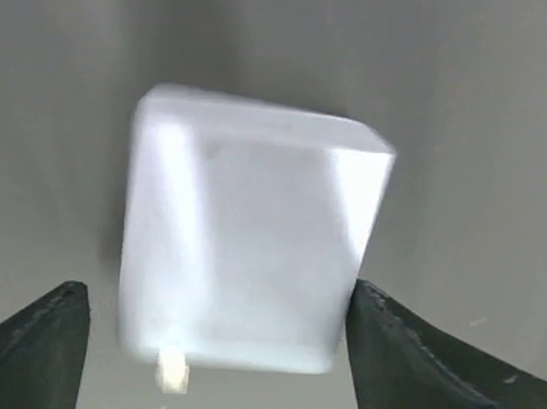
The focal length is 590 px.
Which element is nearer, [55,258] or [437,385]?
[437,385]

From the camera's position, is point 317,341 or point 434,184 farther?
point 434,184

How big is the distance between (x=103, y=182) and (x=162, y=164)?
37mm

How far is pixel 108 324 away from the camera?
6.48 inches

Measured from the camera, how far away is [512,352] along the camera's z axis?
18.7cm

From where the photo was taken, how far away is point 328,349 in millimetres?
141

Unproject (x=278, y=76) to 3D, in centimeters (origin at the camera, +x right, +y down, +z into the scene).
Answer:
(0.1, -3.1, 14.5)

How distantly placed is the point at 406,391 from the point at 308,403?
9.0 centimetres

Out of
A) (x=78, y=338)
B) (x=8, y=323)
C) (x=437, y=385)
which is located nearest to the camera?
(x=437, y=385)

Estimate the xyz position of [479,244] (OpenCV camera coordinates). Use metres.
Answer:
(0.057, 0.011, 0.171)

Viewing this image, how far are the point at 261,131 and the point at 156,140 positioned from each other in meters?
0.021

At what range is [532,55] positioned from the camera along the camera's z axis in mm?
152

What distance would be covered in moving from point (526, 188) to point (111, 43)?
11.5 cm

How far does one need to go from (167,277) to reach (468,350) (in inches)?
2.43

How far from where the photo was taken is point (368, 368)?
125 mm

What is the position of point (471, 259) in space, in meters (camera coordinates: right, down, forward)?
(0.055, 0.016, 0.173)

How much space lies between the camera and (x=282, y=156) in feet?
0.401

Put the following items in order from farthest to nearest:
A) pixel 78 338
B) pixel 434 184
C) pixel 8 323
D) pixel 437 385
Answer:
1. pixel 434 184
2. pixel 78 338
3. pixel 8 323
4. pixel 437 385

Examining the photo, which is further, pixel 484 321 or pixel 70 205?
pixel 484 321

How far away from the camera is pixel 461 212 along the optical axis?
6.55 inches

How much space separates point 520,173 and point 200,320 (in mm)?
94

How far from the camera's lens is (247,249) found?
12.8 cm

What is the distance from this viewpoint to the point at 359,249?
0.438 ft
